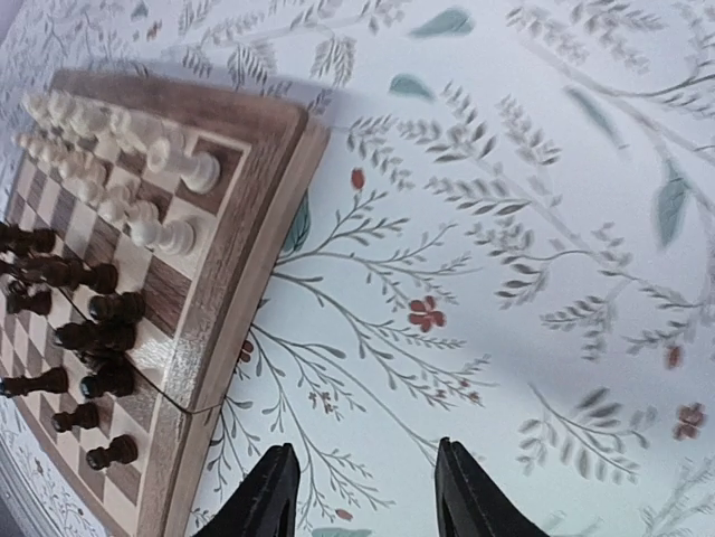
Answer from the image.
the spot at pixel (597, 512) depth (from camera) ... 118 mm
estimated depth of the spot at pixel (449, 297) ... 146 mm
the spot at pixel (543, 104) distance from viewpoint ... 138 mm
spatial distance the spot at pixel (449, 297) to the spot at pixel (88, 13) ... 441 mm
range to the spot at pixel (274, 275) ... 170 mm
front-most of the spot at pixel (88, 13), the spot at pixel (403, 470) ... the spot at pixel (403, 470)
